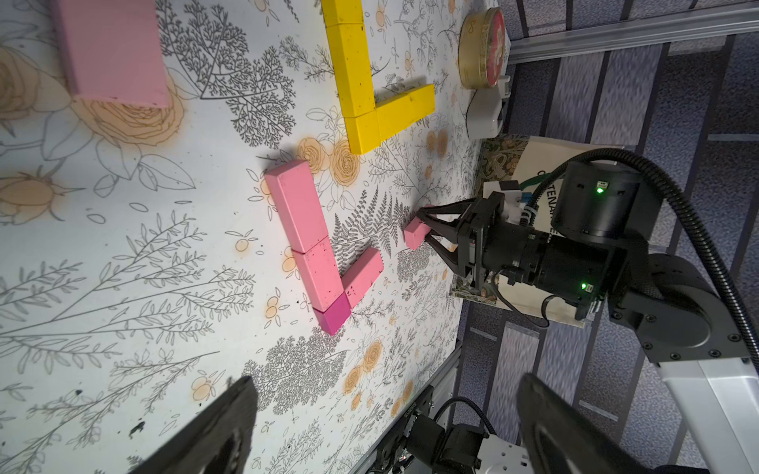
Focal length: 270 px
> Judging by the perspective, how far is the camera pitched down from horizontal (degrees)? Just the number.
34
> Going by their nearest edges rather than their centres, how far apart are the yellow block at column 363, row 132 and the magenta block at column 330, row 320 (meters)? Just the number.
0.125
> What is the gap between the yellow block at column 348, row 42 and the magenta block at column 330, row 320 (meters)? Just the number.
0.150
